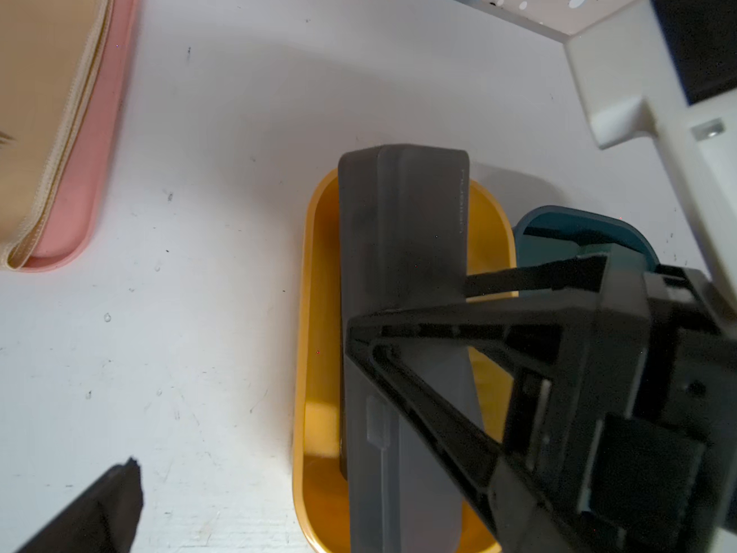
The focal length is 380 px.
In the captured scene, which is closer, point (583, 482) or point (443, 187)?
point (583, 482)

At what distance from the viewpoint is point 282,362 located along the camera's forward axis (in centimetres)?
28.6

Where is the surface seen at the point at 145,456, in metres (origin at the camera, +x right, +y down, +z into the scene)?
(-0.150, 0.113, 0.240)

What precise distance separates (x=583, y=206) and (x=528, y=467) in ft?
1.372

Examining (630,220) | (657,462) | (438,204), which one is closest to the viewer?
(657,462)

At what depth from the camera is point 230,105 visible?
29.9 cm

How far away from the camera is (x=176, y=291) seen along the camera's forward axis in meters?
0.261

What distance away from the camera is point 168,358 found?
9.98 inches

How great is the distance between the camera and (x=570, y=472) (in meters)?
0.087

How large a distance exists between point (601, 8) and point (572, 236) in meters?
0.320

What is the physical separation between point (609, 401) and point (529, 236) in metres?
0.274

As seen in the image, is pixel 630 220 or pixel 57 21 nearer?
pixel 57 21

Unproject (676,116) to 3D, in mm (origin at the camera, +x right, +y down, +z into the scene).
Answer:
(70, -35, 97)

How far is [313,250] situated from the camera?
9.66 inches

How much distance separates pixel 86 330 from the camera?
0.768ft

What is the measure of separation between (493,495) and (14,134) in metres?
0.331

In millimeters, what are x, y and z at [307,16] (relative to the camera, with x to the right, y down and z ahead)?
(-59, -227, 342)

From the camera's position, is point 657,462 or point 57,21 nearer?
point 657,462

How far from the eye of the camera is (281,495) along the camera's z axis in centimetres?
27.3

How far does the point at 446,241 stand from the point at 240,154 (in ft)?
0.693

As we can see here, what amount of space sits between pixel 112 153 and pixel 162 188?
4.2cm

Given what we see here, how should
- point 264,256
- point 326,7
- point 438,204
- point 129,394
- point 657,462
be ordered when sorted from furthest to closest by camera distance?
point 326,7
point 264,256
point 129,394
point 438,204
point 657,462

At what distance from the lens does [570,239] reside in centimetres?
35.6
